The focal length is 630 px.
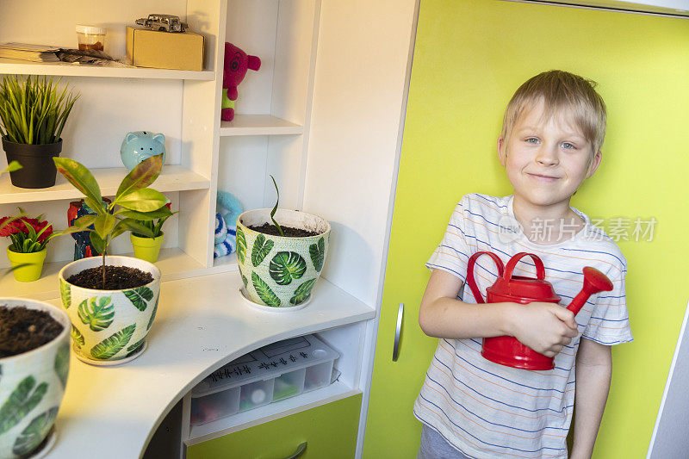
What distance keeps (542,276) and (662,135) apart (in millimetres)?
322

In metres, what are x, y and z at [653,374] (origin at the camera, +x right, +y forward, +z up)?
(0.56, 1.15, -0.26)

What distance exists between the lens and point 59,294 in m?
1.39

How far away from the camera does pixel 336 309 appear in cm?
156

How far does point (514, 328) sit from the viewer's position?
3.31 ft

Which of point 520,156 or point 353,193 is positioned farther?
point 353,193

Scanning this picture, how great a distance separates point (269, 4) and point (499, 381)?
117 centimetres

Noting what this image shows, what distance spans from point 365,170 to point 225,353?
0.57m

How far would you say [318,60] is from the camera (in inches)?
66.1

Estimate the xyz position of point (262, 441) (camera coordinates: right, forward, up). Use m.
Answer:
(-0.20, 1.51, -0.50)

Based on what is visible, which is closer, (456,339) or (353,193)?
(456,339)

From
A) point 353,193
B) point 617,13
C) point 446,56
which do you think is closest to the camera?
point 617,13

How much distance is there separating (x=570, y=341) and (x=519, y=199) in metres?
0.29

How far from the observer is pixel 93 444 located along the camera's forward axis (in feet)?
3.10

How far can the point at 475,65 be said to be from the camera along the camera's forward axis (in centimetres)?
128

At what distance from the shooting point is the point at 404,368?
60.3 inches

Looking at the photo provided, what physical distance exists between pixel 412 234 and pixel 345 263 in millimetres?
268

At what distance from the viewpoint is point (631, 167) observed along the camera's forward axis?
1124mm

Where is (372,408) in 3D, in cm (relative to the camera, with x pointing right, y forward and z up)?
(7, 165, -47)

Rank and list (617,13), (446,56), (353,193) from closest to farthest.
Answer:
(617,13)
(446,56)
(353,193)

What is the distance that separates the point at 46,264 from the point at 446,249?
3.24 ft

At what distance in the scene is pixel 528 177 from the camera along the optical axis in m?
1.10

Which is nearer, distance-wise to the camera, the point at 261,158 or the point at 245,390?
the point at 245,390
